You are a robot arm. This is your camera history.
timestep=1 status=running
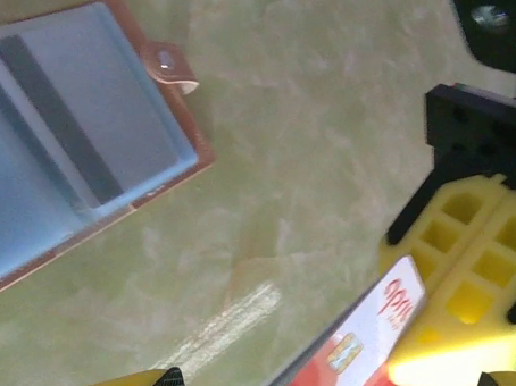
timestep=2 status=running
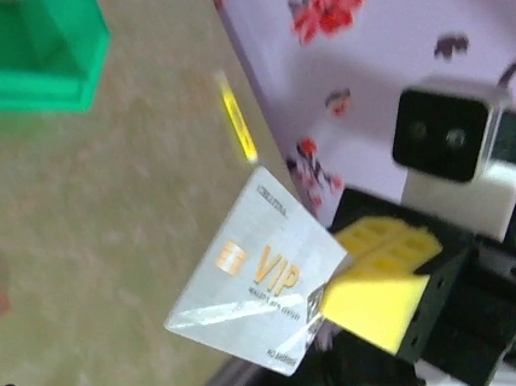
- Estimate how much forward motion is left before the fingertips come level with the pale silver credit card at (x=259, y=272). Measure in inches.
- 2.3 in
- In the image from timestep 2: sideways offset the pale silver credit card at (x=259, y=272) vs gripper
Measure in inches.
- Right 0.8 in
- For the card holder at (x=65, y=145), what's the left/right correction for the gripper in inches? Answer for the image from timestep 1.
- Left 5.1 in
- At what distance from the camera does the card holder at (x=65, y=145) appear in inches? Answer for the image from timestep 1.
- 8.4 in
